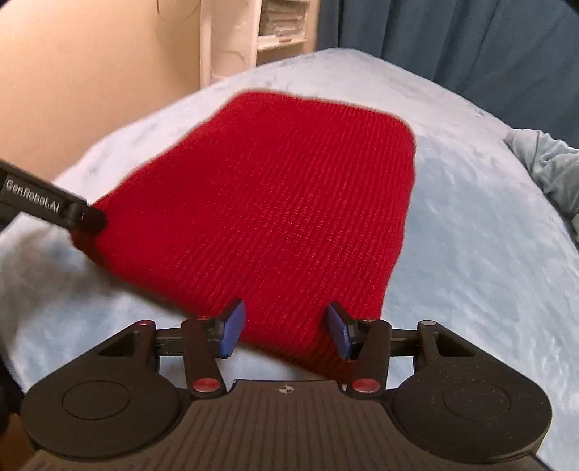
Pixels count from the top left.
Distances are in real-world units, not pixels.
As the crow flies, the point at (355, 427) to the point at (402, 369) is 0.189 m.
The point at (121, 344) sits 0.075 m from the camera.
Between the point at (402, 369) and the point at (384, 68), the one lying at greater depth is the point at (384, 68).
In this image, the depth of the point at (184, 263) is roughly 0.169 m.
